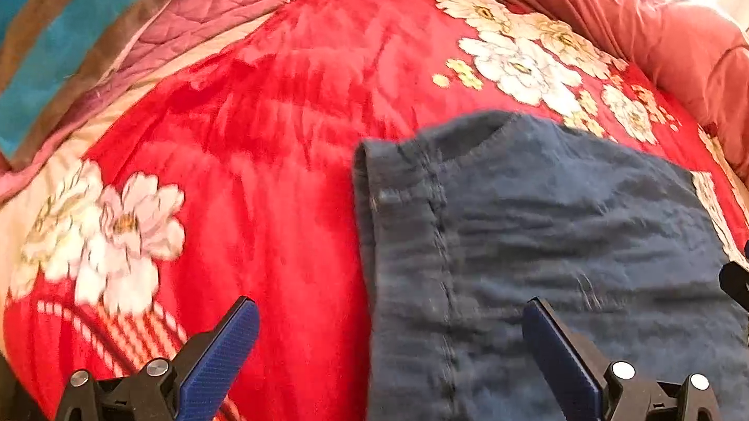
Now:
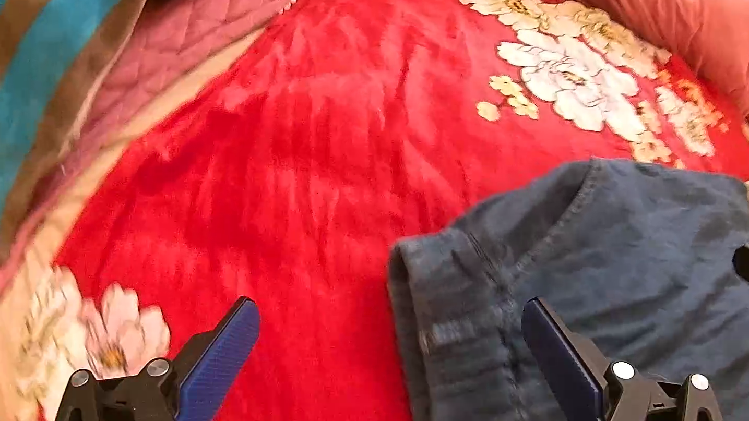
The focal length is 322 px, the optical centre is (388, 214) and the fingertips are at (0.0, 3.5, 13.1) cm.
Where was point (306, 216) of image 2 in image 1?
[298, 131]
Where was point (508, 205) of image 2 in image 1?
[441, 125]
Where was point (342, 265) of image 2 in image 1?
[320, 159]
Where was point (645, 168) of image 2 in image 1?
[569, 129]
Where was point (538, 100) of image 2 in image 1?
[485, 78]
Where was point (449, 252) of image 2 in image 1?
[395, 146]
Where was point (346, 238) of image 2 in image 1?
[325, 144]
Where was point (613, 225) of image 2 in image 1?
[527, 153]
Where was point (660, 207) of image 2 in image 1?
[581, 158]
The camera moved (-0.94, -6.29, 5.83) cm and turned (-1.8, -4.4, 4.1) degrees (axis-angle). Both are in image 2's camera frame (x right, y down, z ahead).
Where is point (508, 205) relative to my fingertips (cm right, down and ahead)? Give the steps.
Same point in image 1: (441, 125)
Lens distortion: small
Without the rotation = (441, 125) rotated by (1.8, 4.4, -4.1) degrees = (460, 108)
Parallax in y = 108 − 205 = -97 px
Pixels from centre = 108 − 214 = -106 px
Depth = (focal length × move down − pixels from centre × move ahead) ÷ parallax = (322 × (-6.29) − (-106) × 5.83) ÷ (-97) = (-2025.38 − (-617.98)) ÷ (-97) = -1407.4 ÷ (-97) = 14.5 cm
Right of the camera ≈ 5.7 cm
Down from the camera ≈ -0.5 cm
Offset = (right, down, depth) − fingertips = (5.7, -0.5, 14.5) − (0.0, 3.5, 13.1) = (5.7, -4.0, 1.4) cm
Between the fingers? no
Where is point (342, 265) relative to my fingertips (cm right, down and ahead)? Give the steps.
Same point in image 1: (320, 159)
Lens distortion: small
Without the rotation = (320, 159) rotated by (1.8, 4.4, -4.1) degrees = (341, 153)
Parallax in y = 153 − 265 = -112 px
Pixels from centre = 153 − 214 = -61 px
Depth = (focal length × move down − pixels from centre × move ahead) ÷ parallax = (322 × (-6.29) − (-61) × 5.83) ÷ (-112) = (-2025.38 − (-355.63)) ÷ (-112) = -1669.75 ÷ (-112) = 14.9 cm
Right of the camera = (x − centre x) × depth ÷ focal length = (342 − 388) × 14.9 ÷ 322 = -2.1 cm
Down from the camera = (y − centre y) × depth ÷ focal length = (265 − 214) × 14.9 ÷ 322 = 2.4 cm
Offset = (right, down, depth) − fingertips = (-2.1, 2.4, 14.9) − (0.0, 3.5, 13.1) = (-2.1, -1.1, 1.8) cm
Between the fingers? no
